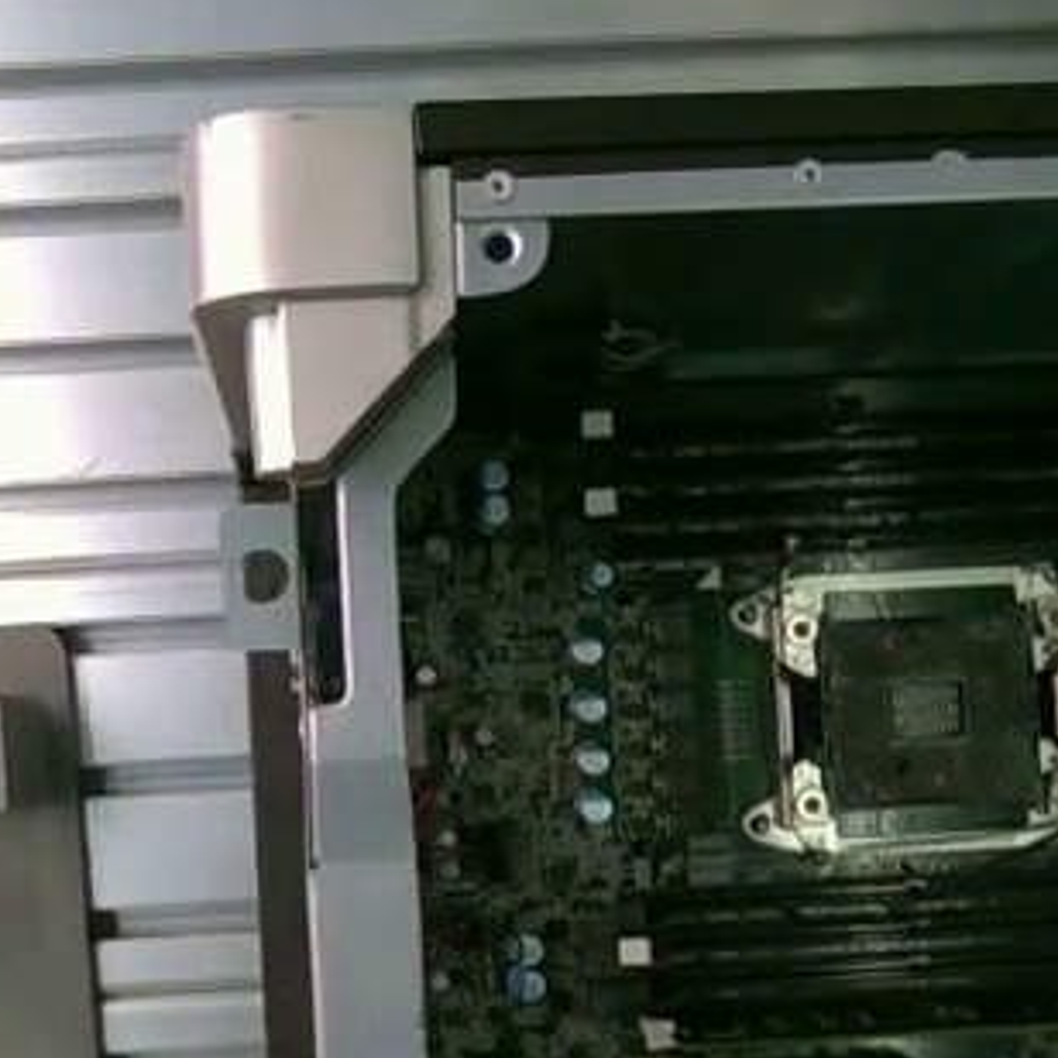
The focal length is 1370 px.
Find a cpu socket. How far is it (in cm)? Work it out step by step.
Position in the image: (915, 678)
Edges: (778, 716), (1056, 704)
Size in the image = √((1056 − 778)² + (716 − 704)²) = 278 px
True size ≈ 7.5 cm
Distance from the camera = focal length × true size ÷ size in the image = 1370 × 7.5 ÷ 278 = 37.0 cm
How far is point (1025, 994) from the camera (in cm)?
35.8
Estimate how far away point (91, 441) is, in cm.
38.0
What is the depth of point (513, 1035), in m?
0.360
